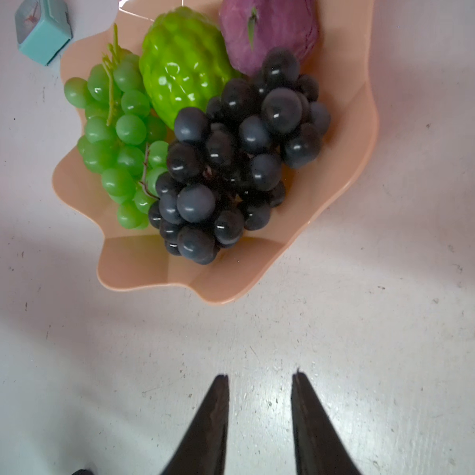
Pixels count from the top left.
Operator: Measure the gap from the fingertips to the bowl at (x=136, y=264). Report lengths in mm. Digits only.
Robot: 136
